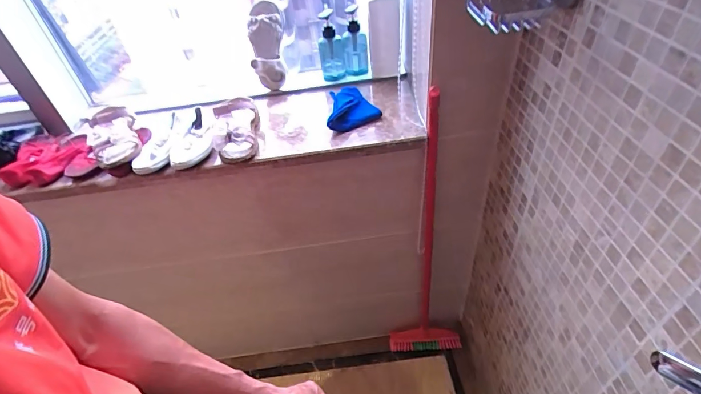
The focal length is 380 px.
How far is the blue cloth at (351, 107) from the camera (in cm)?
85.5
